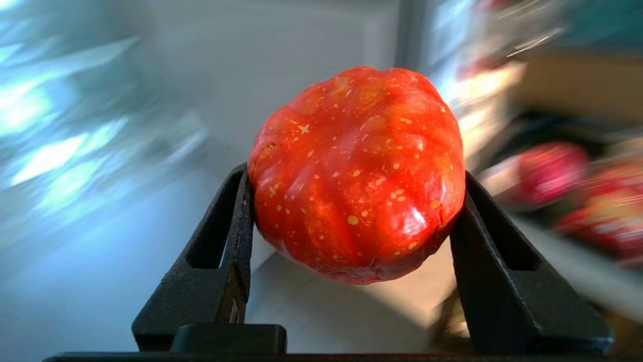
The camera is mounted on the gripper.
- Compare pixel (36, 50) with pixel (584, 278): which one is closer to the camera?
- pixel (584, 278)
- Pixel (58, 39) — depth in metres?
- 0.578 meters
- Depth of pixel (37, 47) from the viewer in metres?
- 0.565 meters
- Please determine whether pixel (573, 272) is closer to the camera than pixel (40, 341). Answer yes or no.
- yes
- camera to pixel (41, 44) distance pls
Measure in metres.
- 0.568 meters
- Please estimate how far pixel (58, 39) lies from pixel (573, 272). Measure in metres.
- 0.873 meters
